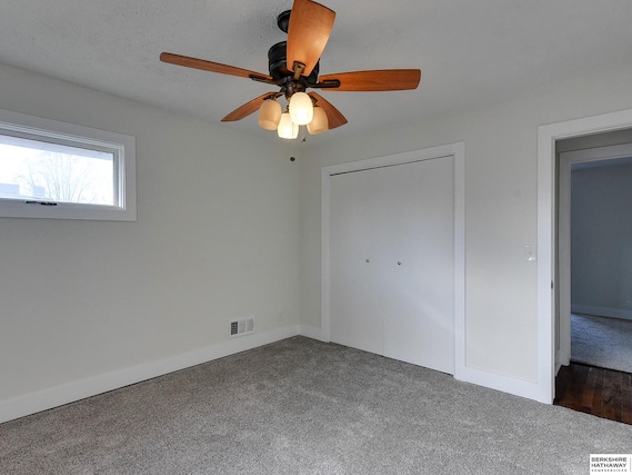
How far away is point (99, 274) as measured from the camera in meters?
2.74

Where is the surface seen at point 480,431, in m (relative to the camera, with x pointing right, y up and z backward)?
(1.05, -1.24, -2.20)

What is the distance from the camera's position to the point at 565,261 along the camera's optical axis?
3.41m

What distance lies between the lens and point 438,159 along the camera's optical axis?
323 centimetres

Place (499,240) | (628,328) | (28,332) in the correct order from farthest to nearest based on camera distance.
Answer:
(628,328), (499,240), (28,332)

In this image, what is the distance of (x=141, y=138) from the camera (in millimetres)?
2981

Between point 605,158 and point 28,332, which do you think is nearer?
point 28,332

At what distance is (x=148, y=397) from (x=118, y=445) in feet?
2.02

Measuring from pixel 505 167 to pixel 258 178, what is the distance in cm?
247

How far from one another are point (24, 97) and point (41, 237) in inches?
38.6

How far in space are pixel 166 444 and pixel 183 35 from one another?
7.85 feet

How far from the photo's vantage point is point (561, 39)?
1.98 m

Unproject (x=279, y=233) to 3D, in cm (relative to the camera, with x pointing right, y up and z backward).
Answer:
(-45, 5, -417)

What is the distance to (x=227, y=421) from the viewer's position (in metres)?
2.32

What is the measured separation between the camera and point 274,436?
7.02 feet

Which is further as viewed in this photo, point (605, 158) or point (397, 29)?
point (605, 158)

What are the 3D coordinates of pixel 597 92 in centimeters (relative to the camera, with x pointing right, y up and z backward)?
(198, 102, -243)

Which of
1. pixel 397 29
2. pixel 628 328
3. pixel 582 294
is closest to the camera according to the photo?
pixel 397 29

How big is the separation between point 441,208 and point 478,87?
41.9 inches

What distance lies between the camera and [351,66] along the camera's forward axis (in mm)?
2251

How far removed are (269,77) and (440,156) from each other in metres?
2.07

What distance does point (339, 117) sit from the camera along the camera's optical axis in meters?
2.11

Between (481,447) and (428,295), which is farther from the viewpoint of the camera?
(428,295)
